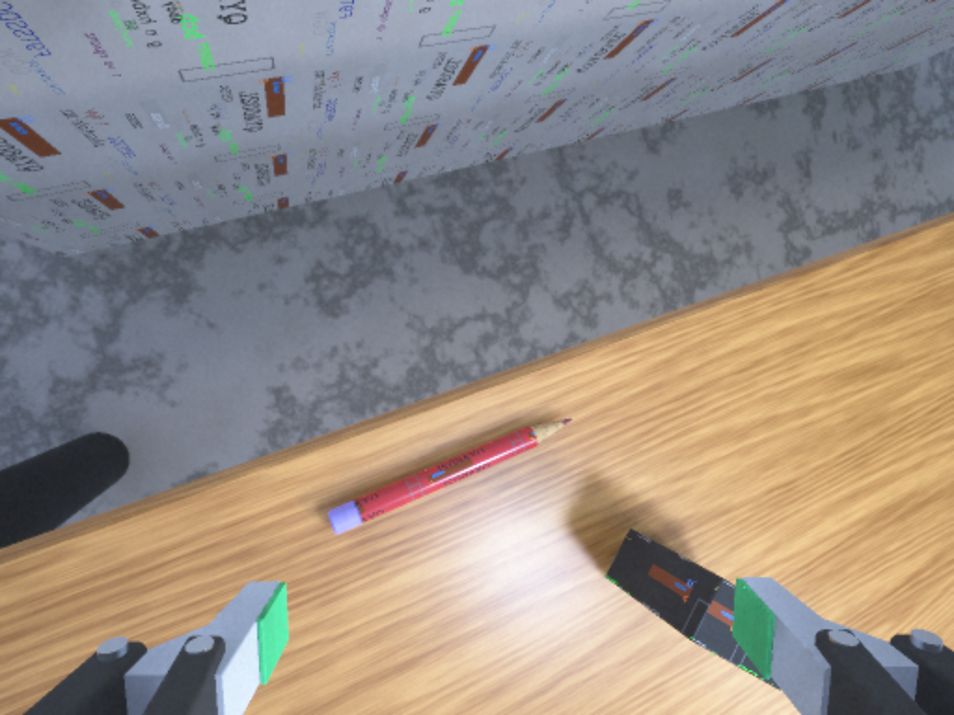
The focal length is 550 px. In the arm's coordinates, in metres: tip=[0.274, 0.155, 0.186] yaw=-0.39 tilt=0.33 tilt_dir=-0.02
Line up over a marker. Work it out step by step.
Marker: at (438, 475)
Spot straight below the gripper: (386, 458)
Error right in the image ≈ 0.025 m
Error up in the image ≈ -0.008 m
Image right, in the arm's axes = (cos(yaw), sin(yaw)) = (cos(-0.39), sin(-0.39)) = (0.925, -0.380)
Image up, in the arm's axes = (-sin(yaw), cos(yaw)) = (0.380, 0.925)
Move = error right · image right + error up · image up = 0.025 · (0.925, -0.380) + (-0.008) · (0.380, 0.925) = (0.020, -0.017) m
Target = tip + move = (0.274, 0.155) + (0.020, -0.017) = (0.294, 0.138) m
Distance to move = √(0.020² + (-0.017)²) = 0.026 m
Lined up already (within 0.02 m)? 0.026 ≥ 0.02, so no
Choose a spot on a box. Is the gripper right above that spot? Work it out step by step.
Box: at (681, 596)
Spot straight below the gripper: (386, 458)
Error right in the image ≈ 0.140 m
Error up in the image ≈ -0.069 m
Image right, in the arm's axes = (cos(yaw), sin(yaw)) = (cos(-0.39), sin(-0.39)) = (0.925, -0.380)
Image up, in the arm's axes = (-sin(yaw), cos(yaw)) = (0.380, 0.925)
Move = error right · image right + error up · image up = 0.140 · (0.925, -0.380) + (-0.069) · (0.380, 0.925) = (0.103, -0.117) m
Target = tip + move = (0.274, 0.155) + (0.103, -0.117) = (0.377, 0.038) m
Distance to move = √(0.103² + (-0.117)²) = 0.156 m
Lined up (within 0.02 m)? 0.156 ≥ 0.02, so no
